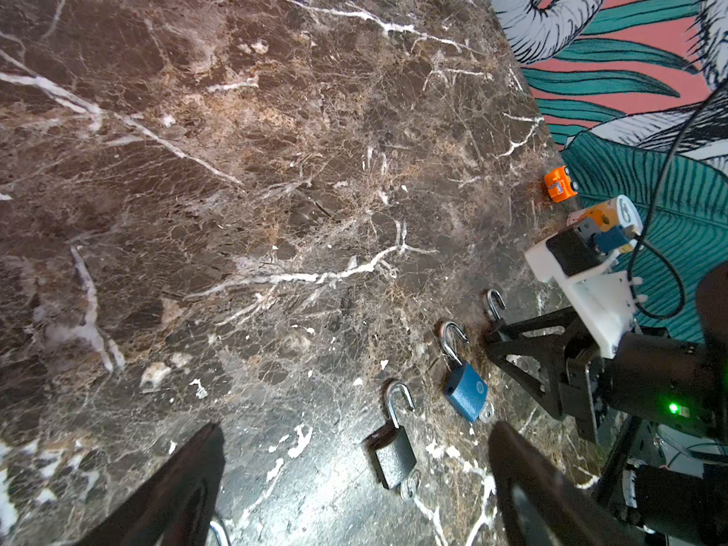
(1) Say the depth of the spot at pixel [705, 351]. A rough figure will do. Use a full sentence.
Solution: The estimated depth of the spot at pixel [705, 351] from the camera is 212 millimetres.
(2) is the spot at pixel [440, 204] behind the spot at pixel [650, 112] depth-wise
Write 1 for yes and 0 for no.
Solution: 0
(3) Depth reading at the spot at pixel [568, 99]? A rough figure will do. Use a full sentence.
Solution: The spot at pixel [568, 99] is at a depth of 549 millimetres.
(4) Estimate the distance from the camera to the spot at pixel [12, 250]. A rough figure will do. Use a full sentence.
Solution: The camera sees the spot at pixel [12, 250] at a depth of 156 millimetres.
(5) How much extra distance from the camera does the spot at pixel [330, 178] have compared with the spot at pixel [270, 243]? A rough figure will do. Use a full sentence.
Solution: How much farther the spot at pixel [330, 178] is than the spot at pixel [270, 243] from the camera: 40 millimetres.
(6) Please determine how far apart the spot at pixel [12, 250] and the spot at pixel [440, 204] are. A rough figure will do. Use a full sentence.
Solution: Taking depth into account, the spot at pixel [12, 250] and the spot at pixel [440, 204] are 331 millimetres apart.
